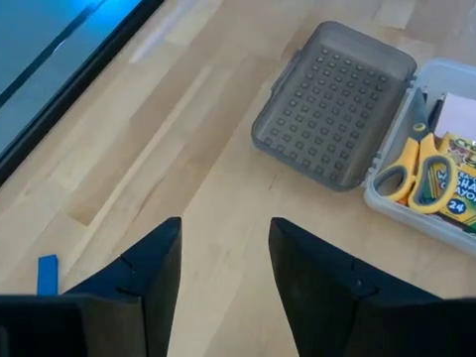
* **Vertical direction from the gripper axis to the small blue eraser located at 48,262 in wrist view:** Down.
* **gripper advance to level with the small blue eraser located at 48,262:** 0.209 m.
* **gripper approach offset of the green-and-yellow crayon box located at 475,206:** 0.180 m.
* **the yellow-handled scissors located at 401,182 offset from gripper (L/R):** Right by 0.200 m.
* **TCP advance needed to reach the yellow-handled scissors located at 401,182:** 0.210 m.
